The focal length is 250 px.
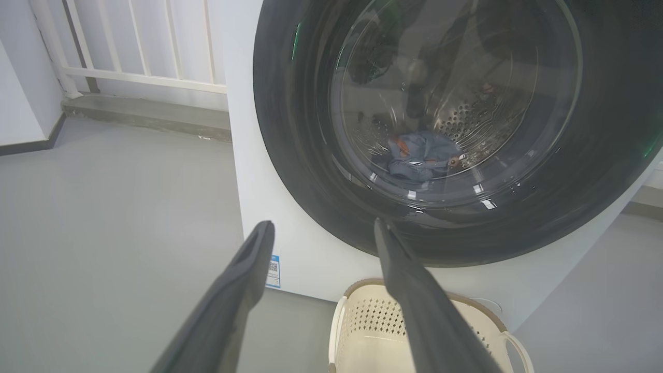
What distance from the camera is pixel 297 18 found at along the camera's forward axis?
0.28m

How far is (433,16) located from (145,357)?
0.71 m

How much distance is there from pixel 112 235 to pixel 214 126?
0.64 m

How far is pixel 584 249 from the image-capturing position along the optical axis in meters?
0.40

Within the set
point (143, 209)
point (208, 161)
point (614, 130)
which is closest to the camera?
point (614, 130)

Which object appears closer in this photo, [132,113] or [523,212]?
[523,212]

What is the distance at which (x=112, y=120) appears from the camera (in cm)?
123.7

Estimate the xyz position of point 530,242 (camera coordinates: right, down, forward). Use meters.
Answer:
(0.283, 0.063, 0.355)

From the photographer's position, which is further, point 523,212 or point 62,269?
point 62,269

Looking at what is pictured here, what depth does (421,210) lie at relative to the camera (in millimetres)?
397

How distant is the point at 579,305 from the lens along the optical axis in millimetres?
665

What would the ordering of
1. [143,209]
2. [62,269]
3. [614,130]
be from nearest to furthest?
[614,130], [62,269], [143,209]

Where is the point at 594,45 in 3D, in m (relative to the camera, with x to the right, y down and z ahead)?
(0.277, -0.164, 0.249)

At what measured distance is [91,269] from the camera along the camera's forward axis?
0.60 meters

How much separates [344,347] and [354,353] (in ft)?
0.07

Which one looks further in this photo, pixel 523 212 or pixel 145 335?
pixel 145 335

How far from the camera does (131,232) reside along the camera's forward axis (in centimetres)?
71.4

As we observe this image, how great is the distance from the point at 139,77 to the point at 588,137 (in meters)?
1.70

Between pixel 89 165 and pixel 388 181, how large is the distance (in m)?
1.23

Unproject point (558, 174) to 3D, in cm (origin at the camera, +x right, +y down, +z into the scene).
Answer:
(29.3, -3.2, 31.9)

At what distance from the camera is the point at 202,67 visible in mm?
1158

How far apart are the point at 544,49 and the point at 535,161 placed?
5.63 inches

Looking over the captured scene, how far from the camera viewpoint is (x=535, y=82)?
301 millimetres
